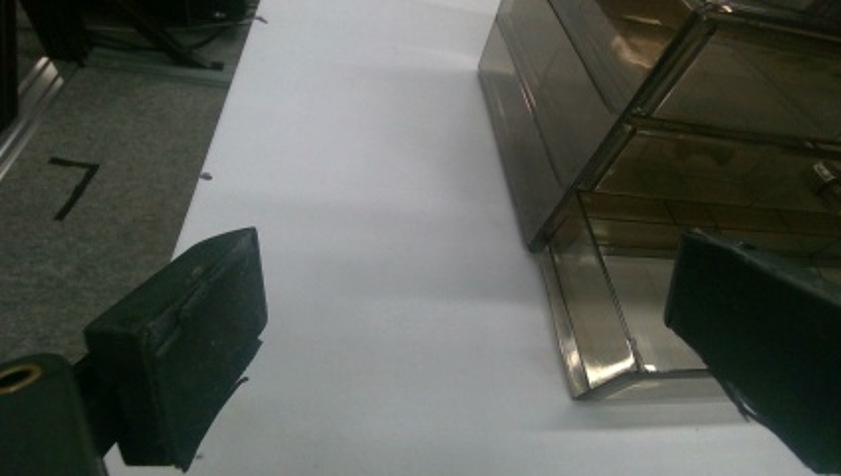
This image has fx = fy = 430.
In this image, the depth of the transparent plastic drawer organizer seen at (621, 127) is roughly 13.1 centimeters.
